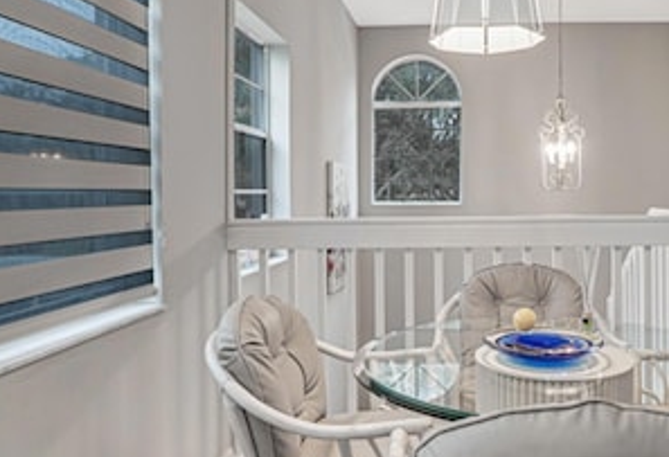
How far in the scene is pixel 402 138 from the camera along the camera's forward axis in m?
6.96

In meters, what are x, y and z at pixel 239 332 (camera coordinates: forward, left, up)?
(1.74, 0.22, -0.25)

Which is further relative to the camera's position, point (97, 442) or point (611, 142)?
point (611, 142)

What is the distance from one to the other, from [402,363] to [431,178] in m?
5.14

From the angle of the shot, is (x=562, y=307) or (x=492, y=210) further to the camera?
(x=492, y=210)

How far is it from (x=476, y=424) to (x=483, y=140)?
6041mm

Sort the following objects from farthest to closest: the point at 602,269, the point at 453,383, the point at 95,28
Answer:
the point at 602,269 > the point at 95,28 > the point at 453,383

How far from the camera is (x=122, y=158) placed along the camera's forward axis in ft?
7.27

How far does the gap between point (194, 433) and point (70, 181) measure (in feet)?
4.18

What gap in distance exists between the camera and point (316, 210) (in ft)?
17.0

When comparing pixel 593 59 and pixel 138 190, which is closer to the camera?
pixel 138 190

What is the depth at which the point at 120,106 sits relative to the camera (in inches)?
86.3

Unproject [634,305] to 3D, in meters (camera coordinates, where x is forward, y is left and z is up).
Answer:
(3.76, -1.72, -0.44)

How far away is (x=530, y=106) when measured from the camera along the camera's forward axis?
665 centimetres

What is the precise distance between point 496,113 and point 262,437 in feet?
18.4

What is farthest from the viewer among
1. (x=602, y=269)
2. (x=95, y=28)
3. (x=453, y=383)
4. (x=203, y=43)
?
(x=602, y=269)

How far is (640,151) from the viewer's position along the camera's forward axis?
256 inches

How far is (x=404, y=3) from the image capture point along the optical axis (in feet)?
19.6

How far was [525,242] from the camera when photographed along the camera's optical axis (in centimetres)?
285

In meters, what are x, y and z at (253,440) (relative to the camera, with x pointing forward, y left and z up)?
(1.64, 0.18, -0.48)

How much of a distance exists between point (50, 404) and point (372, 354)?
2.75ft

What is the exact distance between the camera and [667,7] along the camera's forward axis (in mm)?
5922

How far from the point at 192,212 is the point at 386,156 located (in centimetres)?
447
